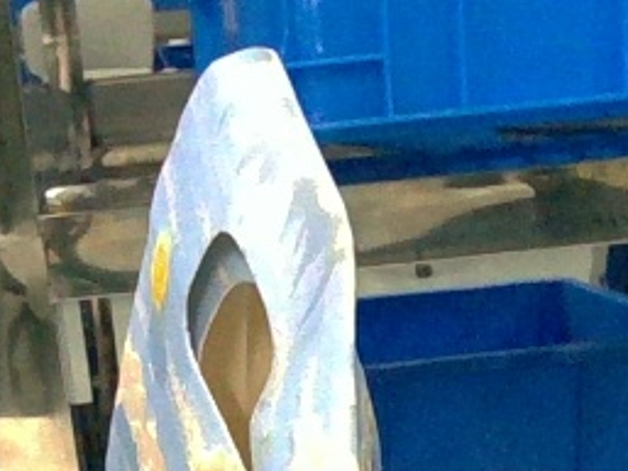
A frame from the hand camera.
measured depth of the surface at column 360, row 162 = 42.0 centimeters.
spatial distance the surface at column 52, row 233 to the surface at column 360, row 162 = 13.0 centimeters.
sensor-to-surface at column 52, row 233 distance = 38.9 centimeters.
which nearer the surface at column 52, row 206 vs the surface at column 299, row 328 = The surface at column 299, row 328.
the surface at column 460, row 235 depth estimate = 40.9 centimeters.
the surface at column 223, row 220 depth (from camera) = 11.1 centimeters.
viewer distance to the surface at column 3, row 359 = 39.8 centimeters.
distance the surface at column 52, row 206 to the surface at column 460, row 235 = 16.6 centimeters.
